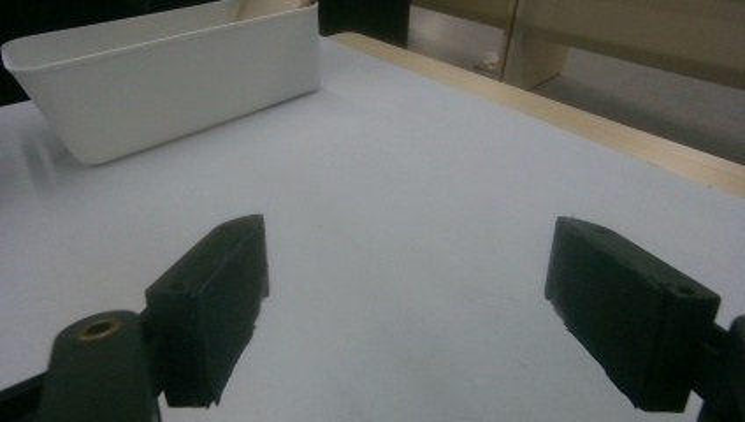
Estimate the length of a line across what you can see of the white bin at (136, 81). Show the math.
True size ~ 25.3 cm
Edge pixels: (38, 104), (316, 53)
Size in the image = sqrt((316 - 38)**2 + (104 - 53)**2) = 283 px
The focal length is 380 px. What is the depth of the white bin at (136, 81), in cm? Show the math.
Distance from the camera = focal length * true size / size in the image = 380 * 25.3 / 283 = 34.0 cm
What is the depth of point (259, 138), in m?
0.381
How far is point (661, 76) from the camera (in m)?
2.084
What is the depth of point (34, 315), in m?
0.232
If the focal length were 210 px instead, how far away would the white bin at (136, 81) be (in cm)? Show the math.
Distance from the camera = focal length * true size / size in the image = 210 * 25.3 / 283 = 18.8 cm
